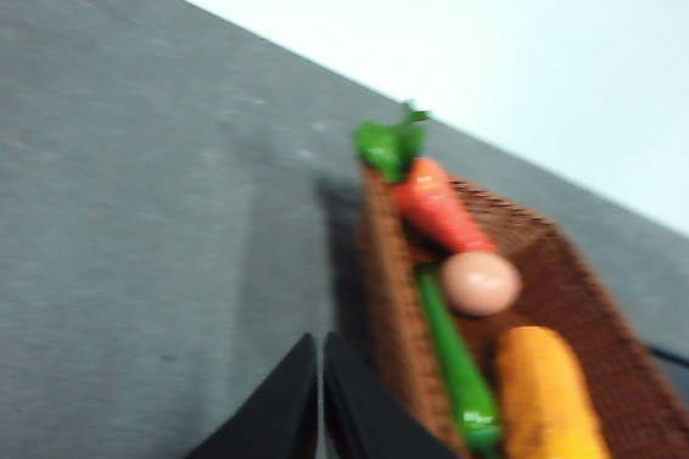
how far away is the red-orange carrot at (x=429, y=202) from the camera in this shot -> 38.5 cm.
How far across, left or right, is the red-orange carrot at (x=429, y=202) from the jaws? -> 7.4 cm to the right.
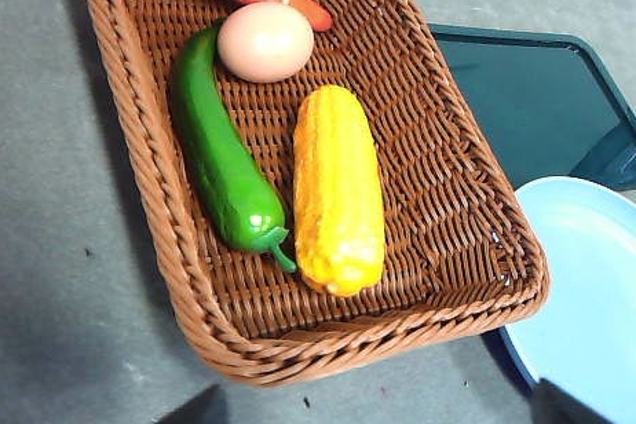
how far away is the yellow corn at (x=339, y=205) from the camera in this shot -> 30.2 cm.
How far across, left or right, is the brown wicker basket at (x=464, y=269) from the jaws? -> 4.6 cm to the right.
